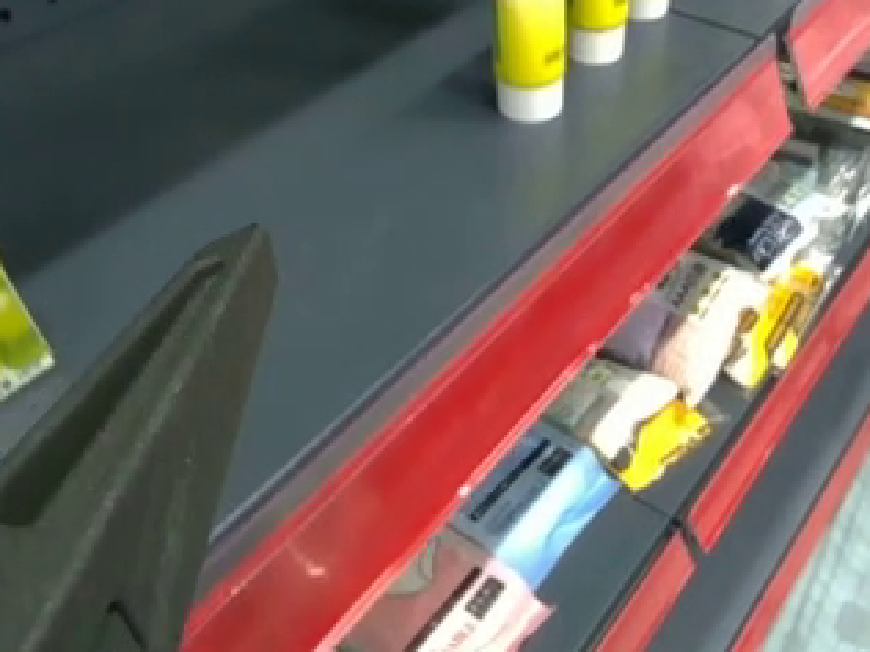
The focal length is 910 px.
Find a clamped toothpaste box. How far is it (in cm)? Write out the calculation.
Location: (524, 515)
Opposite edges: (493, 554), (583, 446)
Size in the image = sqrt((583 - 493)**2 + (554 - 446)**2) = 141 px
Real size ~ 11.5 cm
Depth = focal length * real size / size in the image = 910 * 11.5 / 141 = 74.2 cm
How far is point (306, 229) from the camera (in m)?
0.334
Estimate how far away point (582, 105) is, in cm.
39.1
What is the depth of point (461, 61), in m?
0.426
